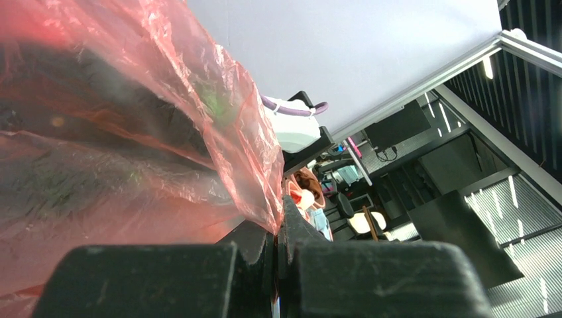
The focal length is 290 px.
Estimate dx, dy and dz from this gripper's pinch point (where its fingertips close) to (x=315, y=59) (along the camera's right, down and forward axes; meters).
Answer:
(0.095, -0.295, 0.630)

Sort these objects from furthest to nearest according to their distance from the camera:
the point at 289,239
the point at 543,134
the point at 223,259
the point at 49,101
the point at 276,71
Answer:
the point at 543,134, the point at 276,71, the point at 49,101, the point at 289,239, the point at 223,259

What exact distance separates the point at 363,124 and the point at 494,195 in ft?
12.349

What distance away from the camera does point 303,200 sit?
3.089ft

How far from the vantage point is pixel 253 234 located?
0.284 ft

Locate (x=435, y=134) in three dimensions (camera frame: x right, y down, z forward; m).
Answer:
(2.523, -0.440, 4.660)

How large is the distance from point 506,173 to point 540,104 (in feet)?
3.857

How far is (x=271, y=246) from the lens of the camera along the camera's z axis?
0.265ft

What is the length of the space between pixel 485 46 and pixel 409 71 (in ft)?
0.658

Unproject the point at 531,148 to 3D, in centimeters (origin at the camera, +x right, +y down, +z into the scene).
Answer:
(296.4, -14.6, 335.2)

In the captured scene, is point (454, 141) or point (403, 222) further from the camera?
point (454, 141)

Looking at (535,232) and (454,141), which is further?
(454,141)

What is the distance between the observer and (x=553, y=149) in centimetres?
297.4

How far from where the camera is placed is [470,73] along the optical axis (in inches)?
149.41

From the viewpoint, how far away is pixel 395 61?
2.627ft

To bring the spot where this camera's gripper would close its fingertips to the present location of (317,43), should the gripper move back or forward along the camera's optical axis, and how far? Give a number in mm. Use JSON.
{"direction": "forward", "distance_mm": 602}

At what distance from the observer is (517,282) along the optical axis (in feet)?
9.948

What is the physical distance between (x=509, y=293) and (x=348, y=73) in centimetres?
357.0

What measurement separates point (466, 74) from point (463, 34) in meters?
3.864

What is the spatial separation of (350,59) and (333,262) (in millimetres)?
830

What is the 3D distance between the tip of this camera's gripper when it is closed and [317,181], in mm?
1066

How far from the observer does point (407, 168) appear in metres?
4.824

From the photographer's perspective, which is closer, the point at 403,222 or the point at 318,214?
the point at 318,214

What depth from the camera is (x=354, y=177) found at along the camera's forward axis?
432.8 centimetres

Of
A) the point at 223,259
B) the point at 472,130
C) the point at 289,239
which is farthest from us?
the point at 472,130

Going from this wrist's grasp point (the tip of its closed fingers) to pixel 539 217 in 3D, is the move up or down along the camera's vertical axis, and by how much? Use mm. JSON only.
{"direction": "down", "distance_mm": 622}

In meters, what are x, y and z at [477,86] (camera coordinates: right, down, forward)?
(2.634, -1.000, 3.797)
